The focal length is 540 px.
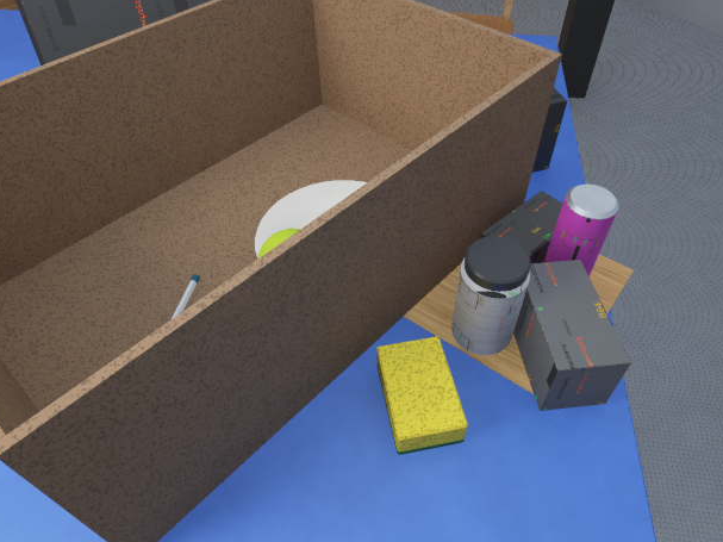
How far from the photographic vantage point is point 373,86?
2.646 ft

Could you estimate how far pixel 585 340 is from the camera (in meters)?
0.504

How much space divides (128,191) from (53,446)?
475 millimetres

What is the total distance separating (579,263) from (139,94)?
555 mm

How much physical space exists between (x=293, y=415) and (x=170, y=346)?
218 mm

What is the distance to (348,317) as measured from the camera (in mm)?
525

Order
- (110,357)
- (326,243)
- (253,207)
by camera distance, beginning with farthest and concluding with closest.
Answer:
(253,207) → (110,357) → (326,243)

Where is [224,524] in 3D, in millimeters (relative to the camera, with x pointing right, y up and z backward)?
(-120, -223, -484)

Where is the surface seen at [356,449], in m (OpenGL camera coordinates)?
(-0.004, -0.171, -0.525)

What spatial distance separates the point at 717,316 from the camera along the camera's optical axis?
1640mm

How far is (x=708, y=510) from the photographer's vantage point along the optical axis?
127.4 cm

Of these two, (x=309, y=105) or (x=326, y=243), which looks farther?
(x=309, y=105)

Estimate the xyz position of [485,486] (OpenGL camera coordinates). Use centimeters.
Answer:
(11.4, -19.7, -49.7)

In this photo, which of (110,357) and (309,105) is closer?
(110,357)

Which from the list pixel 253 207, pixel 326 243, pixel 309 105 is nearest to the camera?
pixel 326 243

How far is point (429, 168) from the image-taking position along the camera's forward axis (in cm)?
49.2

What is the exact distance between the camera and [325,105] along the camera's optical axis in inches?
36.12

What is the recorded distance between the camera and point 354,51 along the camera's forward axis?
0.793 metres

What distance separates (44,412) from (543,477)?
0.410 metres

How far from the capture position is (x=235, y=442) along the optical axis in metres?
0.488

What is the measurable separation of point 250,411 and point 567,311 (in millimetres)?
313

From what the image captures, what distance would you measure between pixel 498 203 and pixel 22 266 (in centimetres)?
59.1
